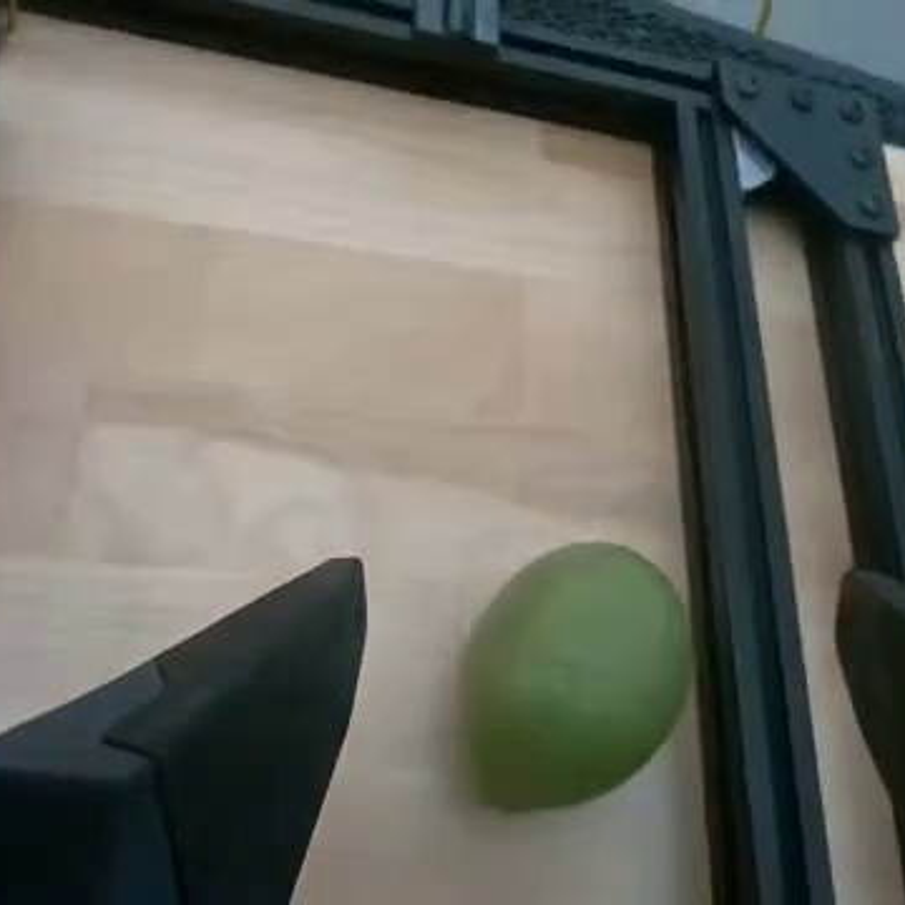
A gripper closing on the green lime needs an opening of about 5.2 centimetres.
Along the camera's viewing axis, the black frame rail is 21.5 centimetres out.
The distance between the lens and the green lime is 16.2 centimetres.
